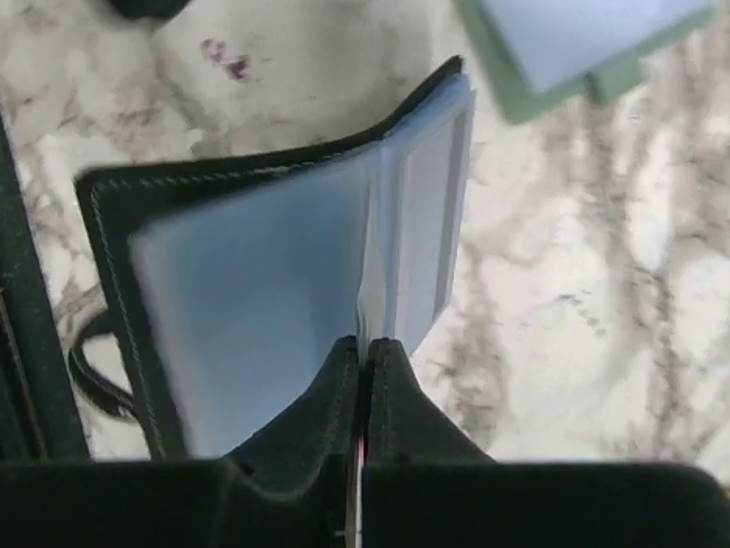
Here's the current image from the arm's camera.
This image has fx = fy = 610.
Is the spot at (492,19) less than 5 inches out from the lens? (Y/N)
N
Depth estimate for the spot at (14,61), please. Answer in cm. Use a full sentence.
Along the camera's viewing axis, the spot at (14,61) is 24 centimetres out.
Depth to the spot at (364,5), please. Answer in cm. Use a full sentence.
The estimated depth of the spot at (364,5) from the camera is 25 centimetres.
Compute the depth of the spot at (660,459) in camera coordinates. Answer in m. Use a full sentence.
The estimated depth of the spot at (660,459) from the camera is 0.37 metres.
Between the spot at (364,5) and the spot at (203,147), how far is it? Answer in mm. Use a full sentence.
Taking depth into account, the spot at (203,147) and the spot at (364,5) are 89 millimetres apart.
